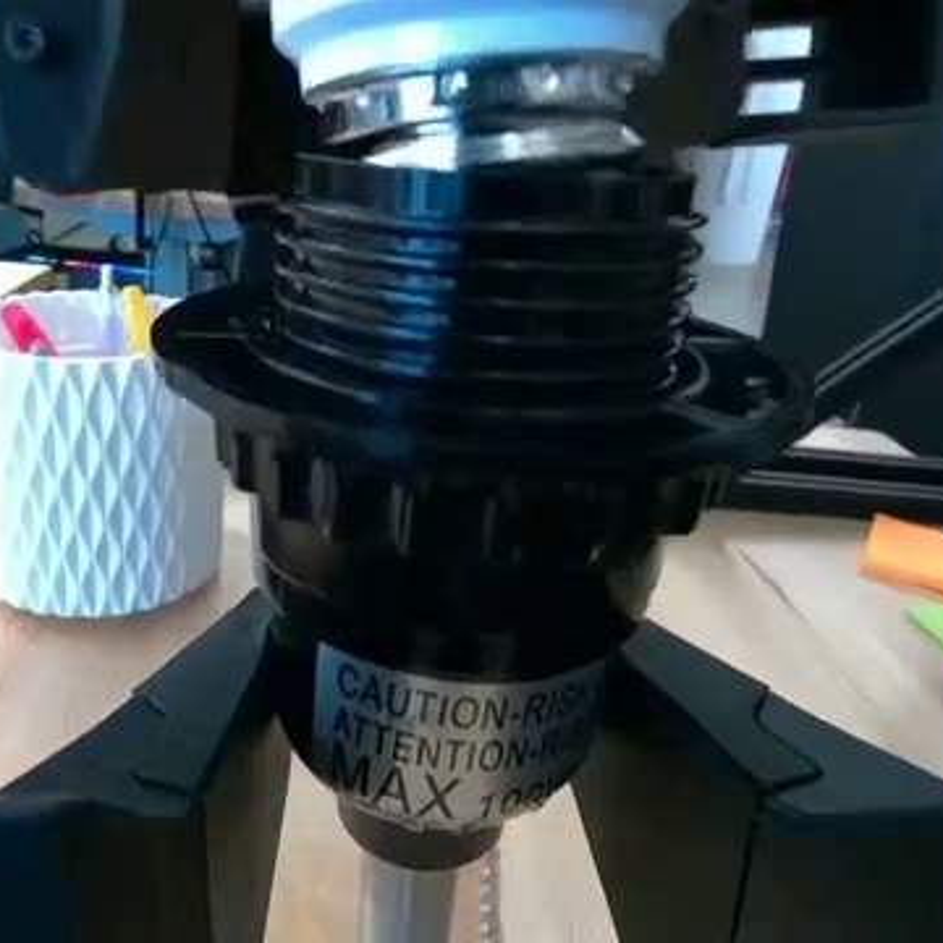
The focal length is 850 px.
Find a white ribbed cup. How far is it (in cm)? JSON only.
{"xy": [85, 472], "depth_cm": 34.4}
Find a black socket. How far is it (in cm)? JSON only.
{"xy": [472, 499], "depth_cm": 6.2}
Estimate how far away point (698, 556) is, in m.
0.479
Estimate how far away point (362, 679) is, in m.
0.074
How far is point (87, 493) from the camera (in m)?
0.347
